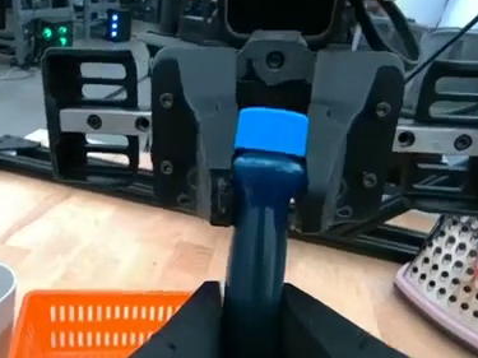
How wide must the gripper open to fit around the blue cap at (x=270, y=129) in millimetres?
That'd be about 11 mm.
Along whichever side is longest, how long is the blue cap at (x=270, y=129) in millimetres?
17 mm.
